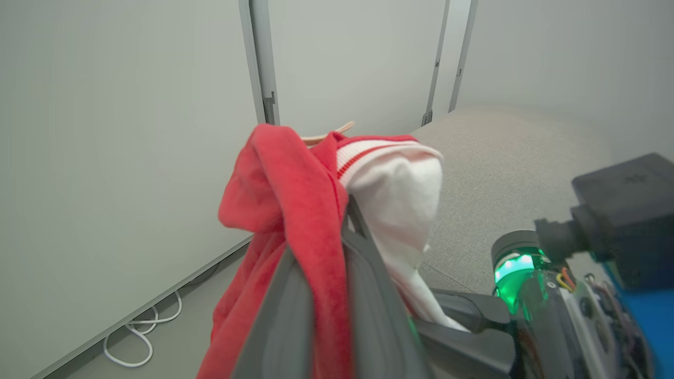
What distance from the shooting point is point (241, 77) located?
626mm

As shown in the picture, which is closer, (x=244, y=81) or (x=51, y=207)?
(x=51, y=207)

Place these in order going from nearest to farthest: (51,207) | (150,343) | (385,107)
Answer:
(51,207) → (150,343) → (385,107)

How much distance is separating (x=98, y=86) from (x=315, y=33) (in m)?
0.541

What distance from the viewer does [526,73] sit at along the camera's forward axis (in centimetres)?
112.6

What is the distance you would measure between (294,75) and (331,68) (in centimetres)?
16.0

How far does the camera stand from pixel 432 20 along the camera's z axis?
118.0 centimetres

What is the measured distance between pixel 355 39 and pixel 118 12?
65.6cm

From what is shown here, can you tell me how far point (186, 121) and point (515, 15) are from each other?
53.21 inches

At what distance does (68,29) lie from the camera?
0.374 m

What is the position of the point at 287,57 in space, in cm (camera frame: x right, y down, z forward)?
(-13.7, -34.4, 70.3)

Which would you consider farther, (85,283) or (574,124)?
(574,124)

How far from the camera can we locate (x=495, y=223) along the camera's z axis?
43.2cm

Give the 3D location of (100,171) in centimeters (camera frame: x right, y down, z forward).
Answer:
(-45.4, -1.9, 47.2)

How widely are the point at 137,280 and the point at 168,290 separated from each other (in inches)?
3.70

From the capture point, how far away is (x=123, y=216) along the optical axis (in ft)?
1.733

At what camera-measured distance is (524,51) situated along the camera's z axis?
1097mm

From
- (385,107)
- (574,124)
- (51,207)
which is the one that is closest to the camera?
(51,207)

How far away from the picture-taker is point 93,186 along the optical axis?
471mm

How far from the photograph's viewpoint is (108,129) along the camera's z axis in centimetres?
46.1

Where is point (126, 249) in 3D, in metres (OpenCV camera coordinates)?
(-0.471, 0.152, 0.555)

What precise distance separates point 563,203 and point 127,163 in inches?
33.93

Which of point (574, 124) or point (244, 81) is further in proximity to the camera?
point (574, 124)
